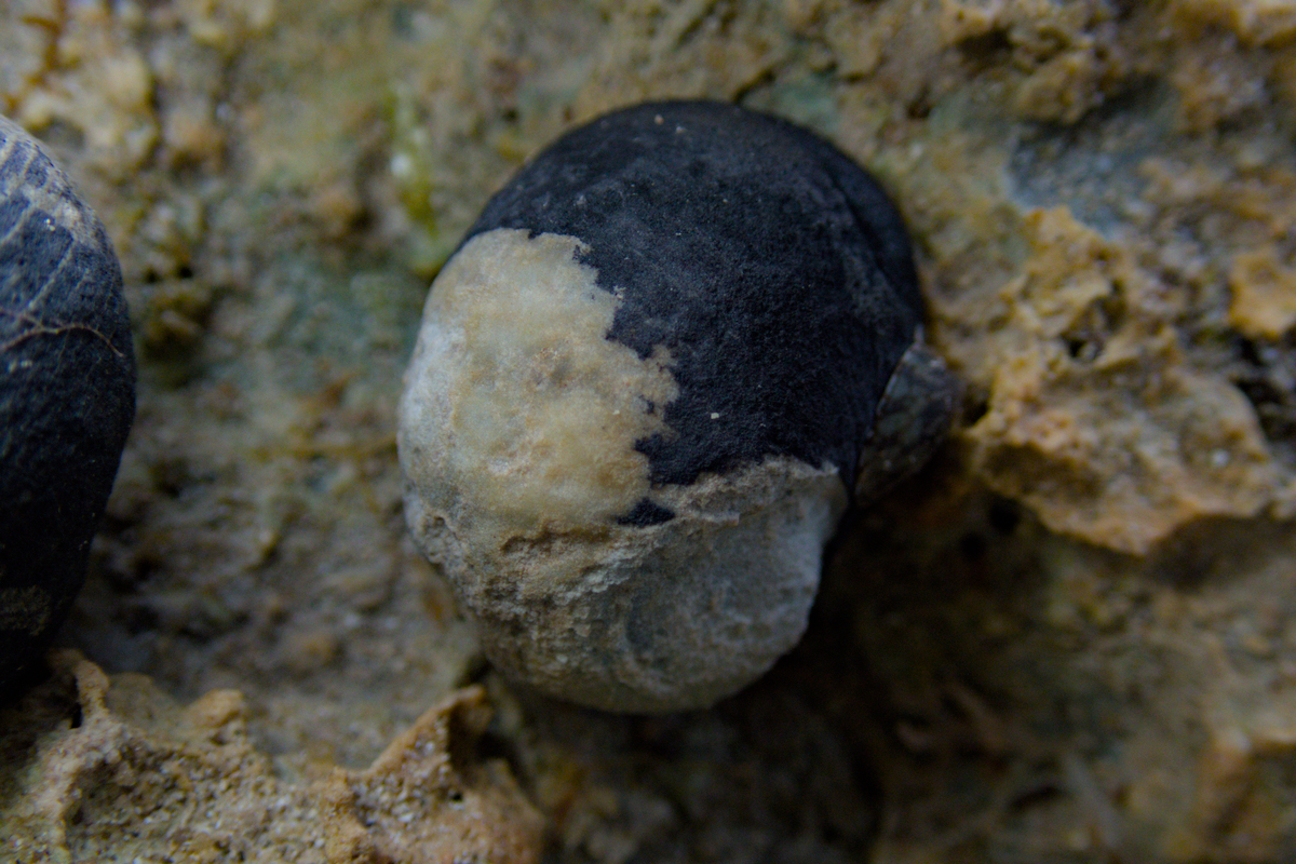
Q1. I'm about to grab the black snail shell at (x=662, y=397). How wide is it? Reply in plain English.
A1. The true width of the black snail shell at (x=662, y=397) is 1.5 cm.

